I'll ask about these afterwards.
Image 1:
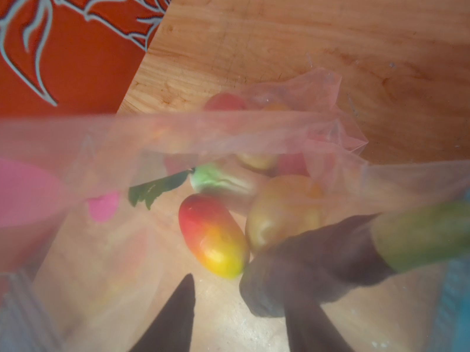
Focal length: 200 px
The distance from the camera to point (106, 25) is 38.2 centimeters.
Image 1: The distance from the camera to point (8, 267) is 43.0 centimeters.
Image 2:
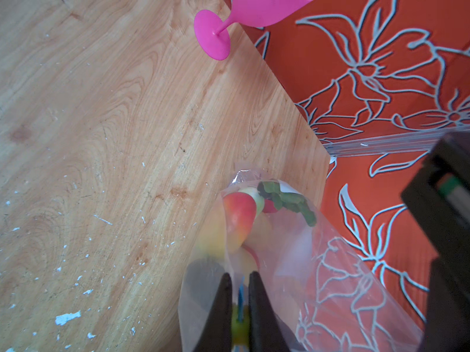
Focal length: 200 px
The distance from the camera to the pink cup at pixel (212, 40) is 33.2 centimeters.
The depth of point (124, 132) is 24.8 centimeters.
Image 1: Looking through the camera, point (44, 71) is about 34.3 centimeters away.
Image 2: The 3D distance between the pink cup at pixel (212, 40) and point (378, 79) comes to 37.3 centimeters.
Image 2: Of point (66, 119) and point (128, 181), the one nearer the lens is point (66, 119).
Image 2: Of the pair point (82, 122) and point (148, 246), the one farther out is point (148, 246).
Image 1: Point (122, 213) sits 36.1 centimeters from the camera.
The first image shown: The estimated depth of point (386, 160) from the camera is 22.7 centimeters.
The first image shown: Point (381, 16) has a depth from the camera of 25.3 centimeters.
